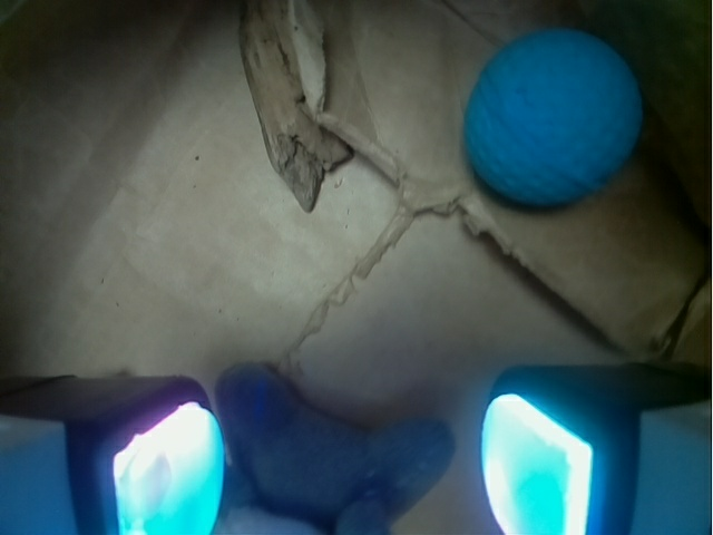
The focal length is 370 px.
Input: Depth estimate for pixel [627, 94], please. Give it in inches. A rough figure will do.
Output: Close to 3 inches.
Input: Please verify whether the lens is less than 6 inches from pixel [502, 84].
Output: Yes.
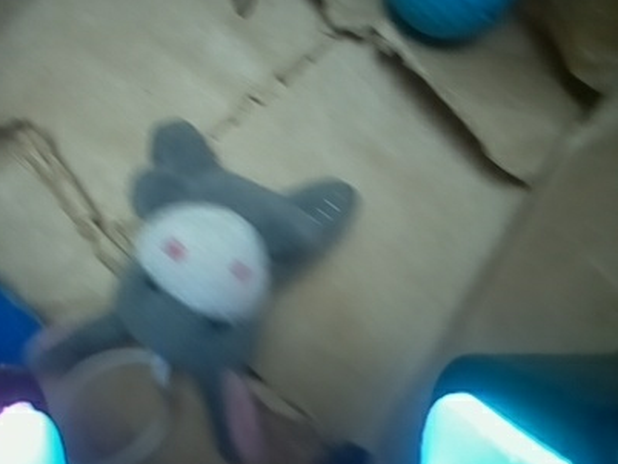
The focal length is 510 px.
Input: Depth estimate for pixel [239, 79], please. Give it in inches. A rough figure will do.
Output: Close to 6 inches.
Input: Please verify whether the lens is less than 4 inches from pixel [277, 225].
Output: No.
